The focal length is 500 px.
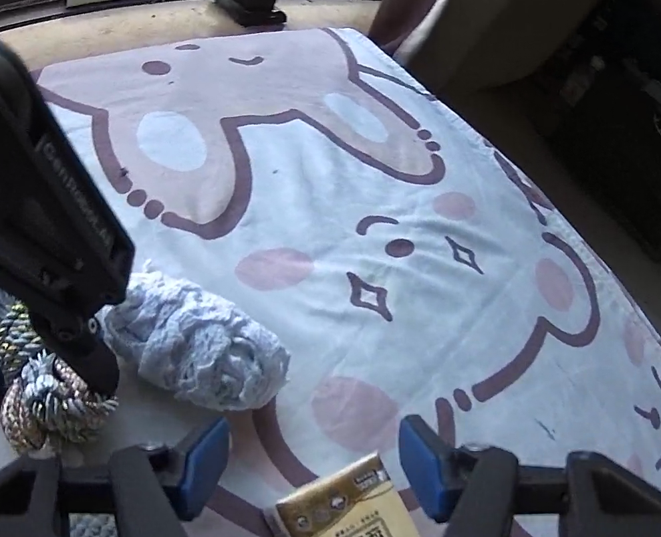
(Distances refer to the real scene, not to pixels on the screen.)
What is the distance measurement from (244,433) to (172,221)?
12.7cm

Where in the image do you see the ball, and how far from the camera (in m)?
(202,347), 0.191 m

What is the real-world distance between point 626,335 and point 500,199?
0.553ft

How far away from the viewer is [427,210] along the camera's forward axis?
0.37 meters

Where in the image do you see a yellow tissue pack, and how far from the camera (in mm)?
(349, 520), 185 mm

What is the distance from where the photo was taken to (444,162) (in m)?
0.42

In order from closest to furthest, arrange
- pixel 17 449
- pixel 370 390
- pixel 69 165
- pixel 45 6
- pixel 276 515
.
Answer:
pixel 69 165 → pixel 17 449 → pixel 276 515 → pixel 370 390 → pixel 45 6

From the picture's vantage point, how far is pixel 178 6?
0.55m

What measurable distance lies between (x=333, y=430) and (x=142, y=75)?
302 millimetres

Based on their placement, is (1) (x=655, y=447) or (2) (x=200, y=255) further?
(1) (x=655, y=447)

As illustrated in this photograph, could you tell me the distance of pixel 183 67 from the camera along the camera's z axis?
37.6 cm

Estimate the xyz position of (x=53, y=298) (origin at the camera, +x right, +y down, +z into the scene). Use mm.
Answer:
(-76, 7, 121)

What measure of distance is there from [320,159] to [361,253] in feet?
0.29

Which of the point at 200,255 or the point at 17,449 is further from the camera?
the point at 200,255

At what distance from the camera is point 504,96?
1062mm

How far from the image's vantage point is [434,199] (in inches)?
15.15

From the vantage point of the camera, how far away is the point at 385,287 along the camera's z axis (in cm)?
30.7

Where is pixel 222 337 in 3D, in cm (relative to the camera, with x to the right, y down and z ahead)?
(-4.3, 2.7, 19.3)

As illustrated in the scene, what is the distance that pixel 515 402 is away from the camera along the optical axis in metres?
0.29
